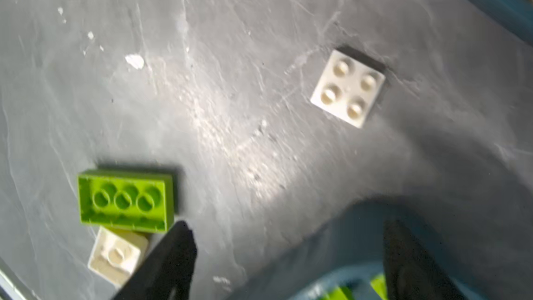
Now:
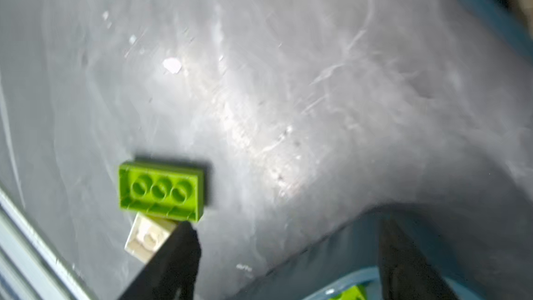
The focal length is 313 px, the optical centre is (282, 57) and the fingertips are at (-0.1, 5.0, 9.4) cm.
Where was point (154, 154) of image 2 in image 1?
[118, 160]
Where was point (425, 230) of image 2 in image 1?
[417, 225]
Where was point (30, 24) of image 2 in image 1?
out of view
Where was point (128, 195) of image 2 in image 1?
[90, 207]
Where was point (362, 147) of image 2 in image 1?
[343, 138]
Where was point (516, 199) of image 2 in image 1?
[508, 184]
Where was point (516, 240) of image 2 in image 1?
[509, 228]
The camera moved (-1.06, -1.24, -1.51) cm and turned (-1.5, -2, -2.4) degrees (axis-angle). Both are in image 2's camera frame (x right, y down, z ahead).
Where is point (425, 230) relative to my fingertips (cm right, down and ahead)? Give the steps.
Same point in image 1: (417, 225)
Lens distortion: small
Corrected for the turn = (417, 225) rotated by (1.5, 2, 2.4) degrees = (421, 223)
Disparity in y = 223 - 230 = -7 px, too small to triangulate
Depth by eye ~ 19.2 cm
Right of the camera ~ 8.7 cm
Down from the camera ~ 10.0 cm
From the fingertips = (right, down, depth) - fingertips = (8.7, 10.0, 19.2) - (-0.1, 5.0, 9.4) = (8.8, 5.0, 9.8) cm
Between the fingers? no
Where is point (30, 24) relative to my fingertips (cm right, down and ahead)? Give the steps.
Same point in image 1: out of view, so can't triangulate
Depth by eye ~ 24.7 cm
Right of the camera ~ -20.1 cm
Down from the camera ~ -2.4 cm
From the fingertips = (right, down, depth) - fingertips = (-20.1, -2.4, 24.7) - (-0.1, 5.0, 9.4) = (-20.0, -7.4, 15.3) cm
Between the fingers? no
